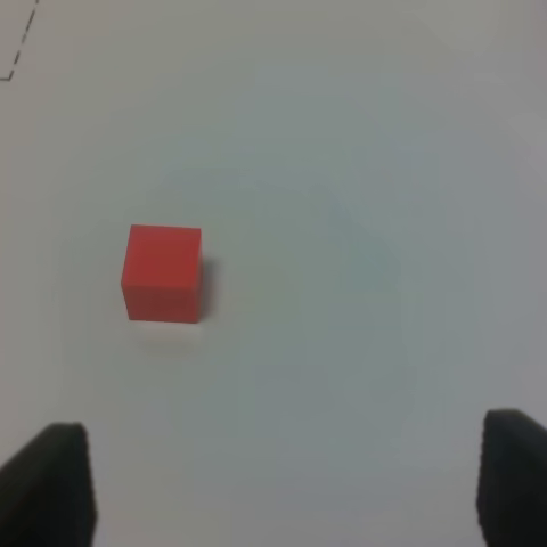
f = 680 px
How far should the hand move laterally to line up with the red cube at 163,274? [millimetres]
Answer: That's 53mm left.
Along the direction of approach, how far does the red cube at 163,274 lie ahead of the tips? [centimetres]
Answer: Estimated 25cm.
